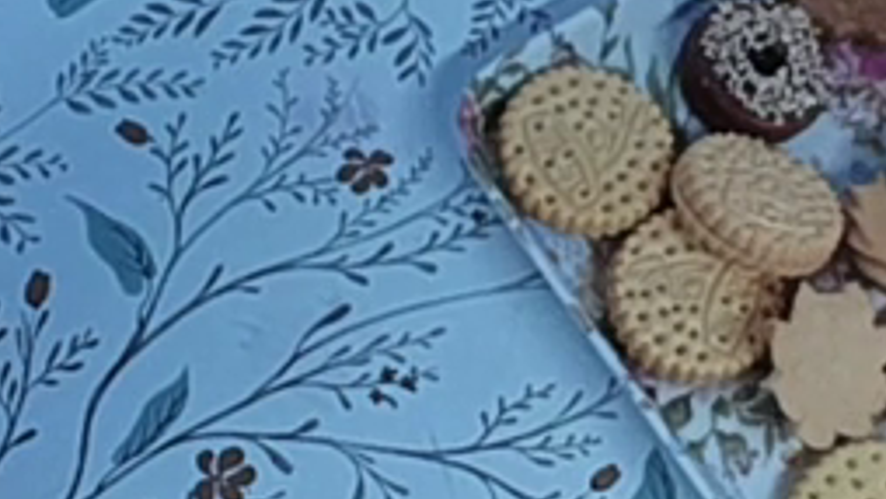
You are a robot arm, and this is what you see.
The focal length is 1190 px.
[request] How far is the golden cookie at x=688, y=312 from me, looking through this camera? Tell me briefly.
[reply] Roughly 29.5 centimeters from the viewpoint.
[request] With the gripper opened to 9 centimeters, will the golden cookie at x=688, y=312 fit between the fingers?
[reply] Yes.
